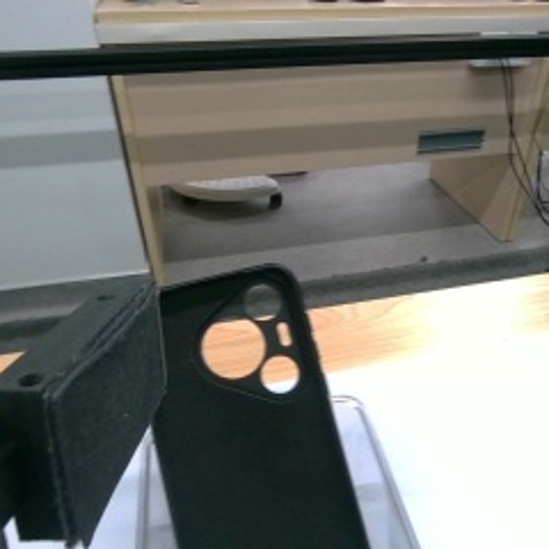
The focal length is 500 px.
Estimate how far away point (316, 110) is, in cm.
133.1
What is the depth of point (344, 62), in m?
0.956
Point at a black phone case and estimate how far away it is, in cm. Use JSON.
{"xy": [248, 440], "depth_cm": 22.2}
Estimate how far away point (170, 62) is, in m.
0.872
